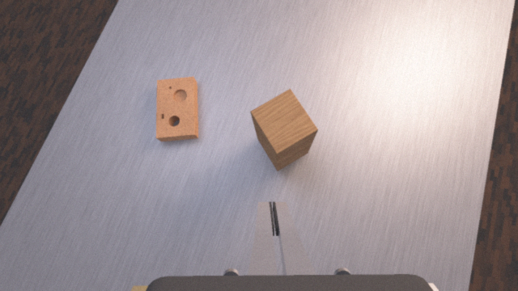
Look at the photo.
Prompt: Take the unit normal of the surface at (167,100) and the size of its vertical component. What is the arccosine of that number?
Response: 0 degrees

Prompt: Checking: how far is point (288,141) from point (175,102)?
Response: 25.8 cm

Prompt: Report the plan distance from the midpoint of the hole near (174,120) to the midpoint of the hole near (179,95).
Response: 4.9 cm

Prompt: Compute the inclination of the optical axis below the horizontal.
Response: 75 degrees

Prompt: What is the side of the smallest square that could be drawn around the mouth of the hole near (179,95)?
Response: 2.6 cm

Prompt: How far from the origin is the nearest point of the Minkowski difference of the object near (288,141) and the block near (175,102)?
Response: 11.1 cm

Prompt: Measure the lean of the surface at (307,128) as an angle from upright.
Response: 90 degrees

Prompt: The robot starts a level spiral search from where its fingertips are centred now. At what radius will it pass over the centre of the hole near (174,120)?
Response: 24.5 cm

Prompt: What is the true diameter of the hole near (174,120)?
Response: 2.1 cm

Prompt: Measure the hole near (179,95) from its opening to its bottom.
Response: 0.7 cm

